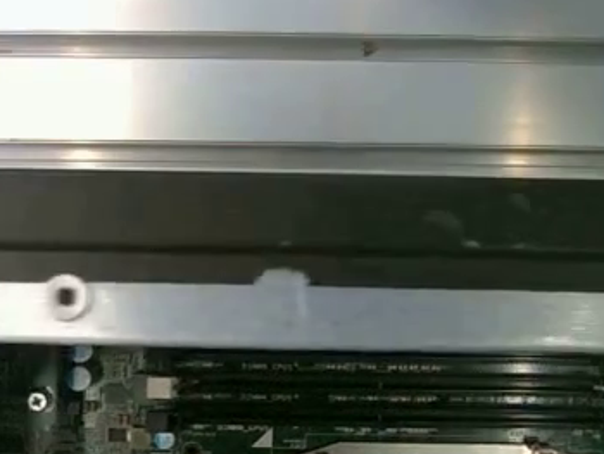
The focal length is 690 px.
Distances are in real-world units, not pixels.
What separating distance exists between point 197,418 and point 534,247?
0.162 m

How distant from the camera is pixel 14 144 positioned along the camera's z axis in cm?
24.2

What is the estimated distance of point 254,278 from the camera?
0.238 feet

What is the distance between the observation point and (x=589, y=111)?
0.261 meters

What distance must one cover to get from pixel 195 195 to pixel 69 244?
1.4 centimetres

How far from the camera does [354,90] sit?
10.07 inches

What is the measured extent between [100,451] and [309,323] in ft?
0.546

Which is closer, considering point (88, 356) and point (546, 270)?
point (546, 270)

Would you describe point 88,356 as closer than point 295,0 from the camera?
Yes

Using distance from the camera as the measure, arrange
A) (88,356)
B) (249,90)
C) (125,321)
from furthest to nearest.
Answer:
(249,90), (88,356), (125,321)

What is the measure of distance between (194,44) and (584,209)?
0.201 metres

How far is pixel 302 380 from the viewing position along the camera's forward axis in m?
0.218

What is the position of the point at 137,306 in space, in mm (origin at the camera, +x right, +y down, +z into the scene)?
(-18, 8, 72)

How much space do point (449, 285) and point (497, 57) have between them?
0.207 meters

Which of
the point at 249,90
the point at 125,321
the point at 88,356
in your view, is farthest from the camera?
the point at 249,90

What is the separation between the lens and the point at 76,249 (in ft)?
0.235

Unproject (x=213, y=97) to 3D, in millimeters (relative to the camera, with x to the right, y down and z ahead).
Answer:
(-33, -47, 250)

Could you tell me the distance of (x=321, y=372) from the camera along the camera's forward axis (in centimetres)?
21.9

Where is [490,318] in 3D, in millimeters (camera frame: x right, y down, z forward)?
(20, 10, 74)

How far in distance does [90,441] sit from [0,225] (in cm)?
16.2

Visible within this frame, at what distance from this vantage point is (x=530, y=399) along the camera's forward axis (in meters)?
0.223

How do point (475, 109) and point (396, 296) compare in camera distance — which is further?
point (475, 109)

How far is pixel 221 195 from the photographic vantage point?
2.85 inches
